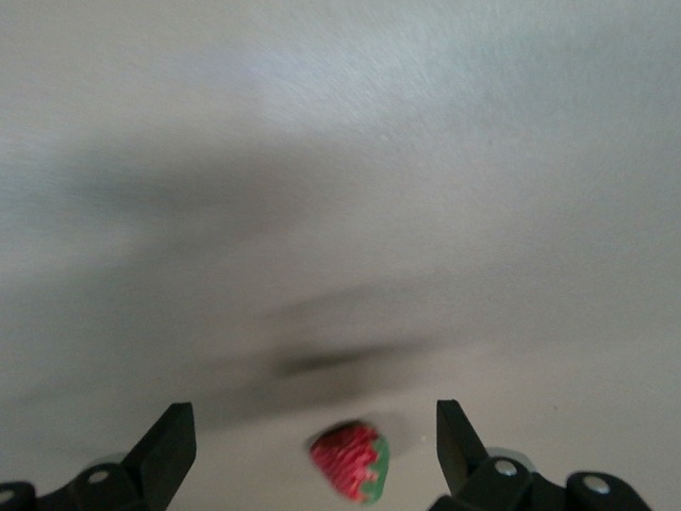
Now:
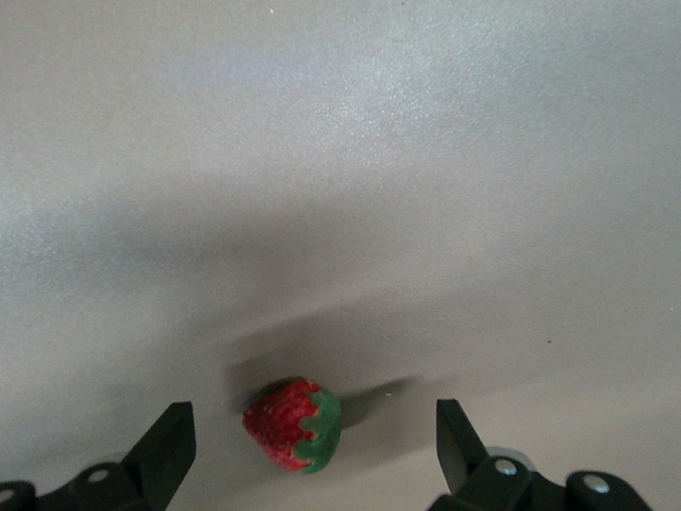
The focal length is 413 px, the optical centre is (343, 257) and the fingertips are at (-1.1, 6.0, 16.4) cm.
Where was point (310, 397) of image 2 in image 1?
[372, 444]
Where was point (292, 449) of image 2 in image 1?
[357, 489]
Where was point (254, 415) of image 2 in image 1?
[325, 454]
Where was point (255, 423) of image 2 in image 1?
[326, 461]
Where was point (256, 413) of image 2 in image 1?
[327, 452]
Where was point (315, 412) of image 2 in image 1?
[377, 457]
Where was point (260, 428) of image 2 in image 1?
[329, 467]
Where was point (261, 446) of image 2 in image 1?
[327, 481]
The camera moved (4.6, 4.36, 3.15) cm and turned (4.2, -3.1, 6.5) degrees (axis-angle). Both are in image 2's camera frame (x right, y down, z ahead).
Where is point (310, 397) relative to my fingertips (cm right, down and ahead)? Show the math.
Match in image 1: (372, 444)
Lens distortion: small
With the camera's turn undone = (372, 444) rotated by (-4.2, 3.1, -6.5) degrees = (420, 477)
Disparity in x = 420 - 310 = 110 px
Pixels from centre = 420 - 343 = 77 px
Depth = (focal length * move right - pixels from centre * move ahead) / disparity = (413 * 4.6 - 77 * 3.15) / 110 = (1899.8 - 242.55) / 110 = 1657.25 / 110 = 15.1 cm
Right of the camera = (x - centre x) * depth / focal length = (310 - 343) * 15.1 / 413 = -1.2 cm
Down from the camera = (y - centre y) * depth / focal length = (397 - 257) * 15.1 / 413 = 5.1 cm
Offset = (right, down, depth) - fingertips = (-1.2, 5.1, 15.1) - (-1.1, 6.0, 16.4) = (-0.1, -0.9, -1.3) cm
Between the fingers? yes
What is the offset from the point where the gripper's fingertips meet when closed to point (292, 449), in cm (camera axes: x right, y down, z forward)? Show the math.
Match in image 1: (357, 489)
Lens distortion: small
With the camera's turn undone = (357, 489) rotated by (-4.2, 3.1, -6.5) degrees = (410, 527)
Disparity in x = 410 - 292 = 118 px
Pixels from centre = 410 - 343 = 67 px
Depth = (focal length * move right - pixels from centre * move ahead) / disparity = (413 * 4.6 - 67 * 3.15) / 118 = (1899.8 - 211.05) / 118 = 1688.75 / 118 = 14.3 cm
Right of the camera = (x - centre x) * depth / focal length = (292 - 343) * 14.3 / 413 = -1.8 cm
Down from the camera = (y - centre y) * depth / focal length = (449 - 257) * 14.3 / 413 = 6.6 cm
Offset = (right, down, depth) - fingertips = (-1.8, 6.6, 14.3) - (-1.1, 6.0, 16.4) = (-0.7, 0.6, -2.1) cm
Between the fingers? yes
